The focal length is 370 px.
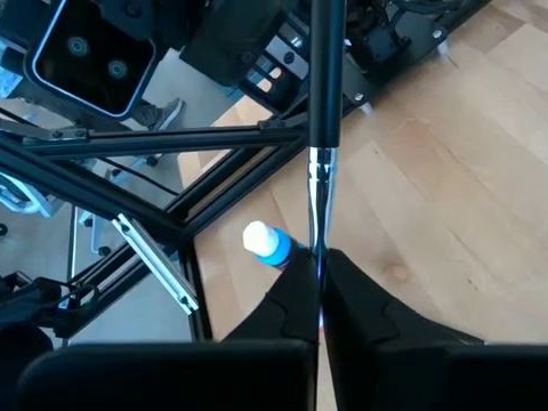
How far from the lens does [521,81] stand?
0.343 metres

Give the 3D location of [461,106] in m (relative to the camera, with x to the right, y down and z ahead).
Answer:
(0.192, -0.101, 0.370)

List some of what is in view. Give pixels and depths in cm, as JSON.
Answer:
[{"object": "thin dark-handled brush", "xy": [321, 103], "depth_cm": 8.6}, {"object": "metal collar", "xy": [320, 247], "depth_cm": 9.9}]

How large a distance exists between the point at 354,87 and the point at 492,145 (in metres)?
0.170

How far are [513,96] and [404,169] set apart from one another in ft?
0.391

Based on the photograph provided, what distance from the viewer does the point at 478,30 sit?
1.297 feet

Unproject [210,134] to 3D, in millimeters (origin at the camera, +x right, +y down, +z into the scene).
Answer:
(-73, -83, 432)

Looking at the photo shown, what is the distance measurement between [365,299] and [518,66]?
386 mm

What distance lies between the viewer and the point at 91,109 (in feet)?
0.607

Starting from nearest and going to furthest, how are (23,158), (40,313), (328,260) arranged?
1. (328,260)
2. (23,158)
3. (40,313)

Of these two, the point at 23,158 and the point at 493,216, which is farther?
the point at 23,158

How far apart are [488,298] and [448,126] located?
0.176 metres

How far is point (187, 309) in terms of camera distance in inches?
18.49

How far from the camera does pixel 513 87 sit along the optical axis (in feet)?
1.133

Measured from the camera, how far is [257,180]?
498 millimetres

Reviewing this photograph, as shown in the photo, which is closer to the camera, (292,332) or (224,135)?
(292,332)

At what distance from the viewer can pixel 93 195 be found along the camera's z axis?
43.6 centimetres

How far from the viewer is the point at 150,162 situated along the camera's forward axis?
2.462 metres
